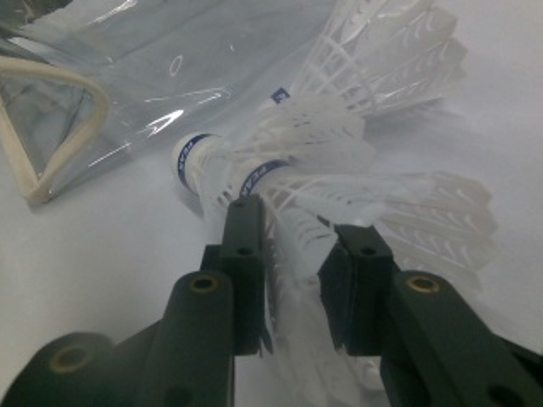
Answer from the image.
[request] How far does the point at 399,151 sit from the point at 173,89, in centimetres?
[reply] 14.0
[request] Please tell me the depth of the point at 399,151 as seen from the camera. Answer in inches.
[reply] 6.0
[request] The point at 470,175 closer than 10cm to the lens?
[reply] nope
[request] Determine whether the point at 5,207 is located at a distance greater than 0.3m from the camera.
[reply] nope
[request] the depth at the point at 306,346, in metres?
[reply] 0.082
